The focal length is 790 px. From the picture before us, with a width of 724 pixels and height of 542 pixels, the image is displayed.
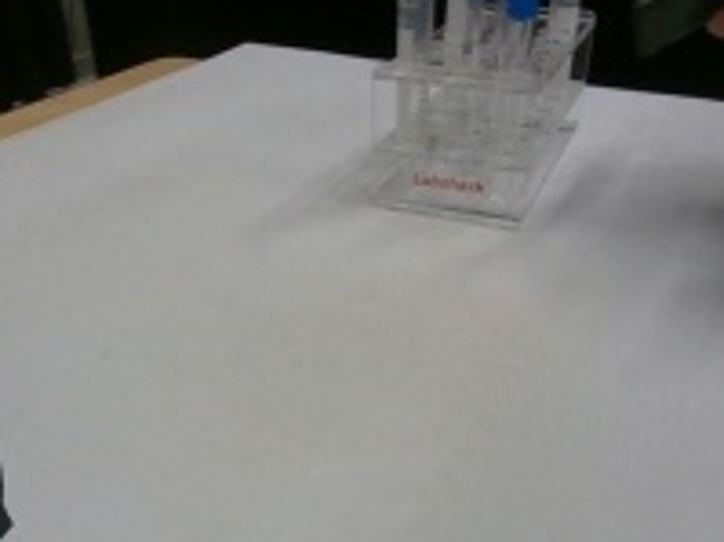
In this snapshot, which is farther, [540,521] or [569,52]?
[569,52]

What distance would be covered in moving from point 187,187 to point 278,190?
2.06 inches

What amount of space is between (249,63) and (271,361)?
1.439 ft

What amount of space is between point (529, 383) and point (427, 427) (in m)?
0.045

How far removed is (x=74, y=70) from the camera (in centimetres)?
267.3

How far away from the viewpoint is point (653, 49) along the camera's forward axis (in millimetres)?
376

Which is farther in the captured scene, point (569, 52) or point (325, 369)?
point (569, 52)

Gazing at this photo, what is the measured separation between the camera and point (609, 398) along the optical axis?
0.282 m

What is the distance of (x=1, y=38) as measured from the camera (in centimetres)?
239.7

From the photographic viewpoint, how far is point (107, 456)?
0.827 feet

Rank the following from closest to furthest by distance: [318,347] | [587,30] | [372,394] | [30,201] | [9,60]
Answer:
[372,394] < [318,347] < [30,201] < [587,30] < [9,60]

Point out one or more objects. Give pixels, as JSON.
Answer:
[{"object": "clear rack", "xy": [485, 107]}]

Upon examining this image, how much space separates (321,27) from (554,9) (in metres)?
0.853

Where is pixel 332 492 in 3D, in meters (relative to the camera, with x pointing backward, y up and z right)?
(-0.239, -0.068, -0.009)

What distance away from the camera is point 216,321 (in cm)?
32.5

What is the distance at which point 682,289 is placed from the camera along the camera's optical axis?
35.0 cm

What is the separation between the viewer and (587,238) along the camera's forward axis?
392 millimetres

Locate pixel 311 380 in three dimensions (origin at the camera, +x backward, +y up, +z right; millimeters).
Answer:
(-290, -41, -19)
